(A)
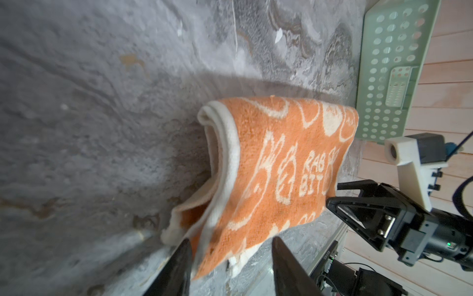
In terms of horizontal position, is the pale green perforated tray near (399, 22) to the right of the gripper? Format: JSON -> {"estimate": true}
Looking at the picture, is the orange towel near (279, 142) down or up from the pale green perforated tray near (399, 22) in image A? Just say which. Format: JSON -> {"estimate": "down"}
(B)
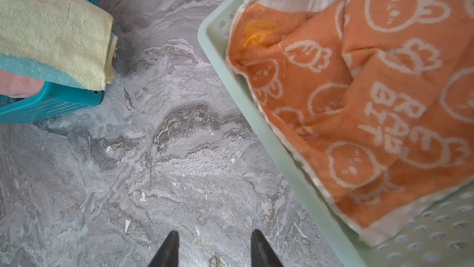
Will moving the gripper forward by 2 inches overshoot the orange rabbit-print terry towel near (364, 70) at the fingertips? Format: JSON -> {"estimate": false}
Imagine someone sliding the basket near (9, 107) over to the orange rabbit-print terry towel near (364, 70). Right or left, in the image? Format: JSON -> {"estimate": "right"}
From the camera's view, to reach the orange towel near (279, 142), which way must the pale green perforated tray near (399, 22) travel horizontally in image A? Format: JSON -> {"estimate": "left"}
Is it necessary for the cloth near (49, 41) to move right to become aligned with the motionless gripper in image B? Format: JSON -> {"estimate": true}
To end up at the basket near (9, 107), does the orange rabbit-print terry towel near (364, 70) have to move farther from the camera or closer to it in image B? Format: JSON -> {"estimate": "farther"}
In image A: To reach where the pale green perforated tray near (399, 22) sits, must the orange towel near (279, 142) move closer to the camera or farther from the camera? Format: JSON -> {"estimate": "farther"}
